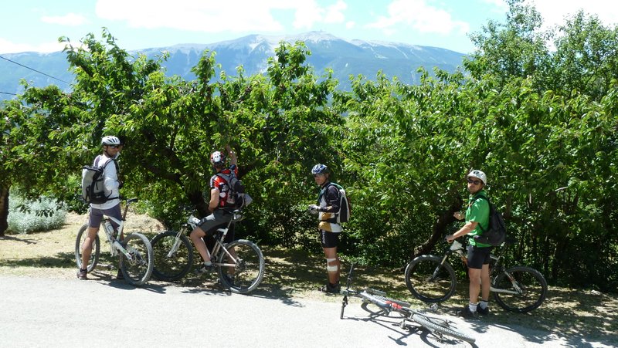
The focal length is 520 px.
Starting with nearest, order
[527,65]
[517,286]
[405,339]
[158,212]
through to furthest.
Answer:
1. [405,339]
2. [517,286]
3. [158,212]
4. [527,65]

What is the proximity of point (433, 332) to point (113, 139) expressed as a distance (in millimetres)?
4545

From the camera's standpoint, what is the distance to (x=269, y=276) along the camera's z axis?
8336mm

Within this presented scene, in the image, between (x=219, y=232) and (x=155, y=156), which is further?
(x=155, y=156)

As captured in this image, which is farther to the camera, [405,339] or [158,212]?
[158,212]

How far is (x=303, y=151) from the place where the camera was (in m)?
7.83

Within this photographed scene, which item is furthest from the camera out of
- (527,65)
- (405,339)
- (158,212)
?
(527,65)

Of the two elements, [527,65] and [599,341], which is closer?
[599,341]

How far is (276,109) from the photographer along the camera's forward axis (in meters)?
8.36

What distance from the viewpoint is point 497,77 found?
17906 mm

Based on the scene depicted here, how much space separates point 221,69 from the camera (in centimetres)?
889

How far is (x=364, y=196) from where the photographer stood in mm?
7566

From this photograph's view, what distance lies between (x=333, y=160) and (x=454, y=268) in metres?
4.09

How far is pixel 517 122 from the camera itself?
6.00m

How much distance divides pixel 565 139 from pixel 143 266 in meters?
5.43

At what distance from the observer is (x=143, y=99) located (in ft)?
23.9

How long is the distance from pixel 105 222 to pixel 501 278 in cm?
528

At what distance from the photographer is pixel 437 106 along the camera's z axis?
6.95 metres

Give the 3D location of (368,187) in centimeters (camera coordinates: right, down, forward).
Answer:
(88, 19, 756)

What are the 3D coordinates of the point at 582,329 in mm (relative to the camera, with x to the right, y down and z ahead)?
(3210, 1829, 6047)

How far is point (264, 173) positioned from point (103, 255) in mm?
4079

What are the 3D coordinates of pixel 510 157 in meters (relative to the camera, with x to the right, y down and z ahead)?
(2.35, -0.19, 6.02)

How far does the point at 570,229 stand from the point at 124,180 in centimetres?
758
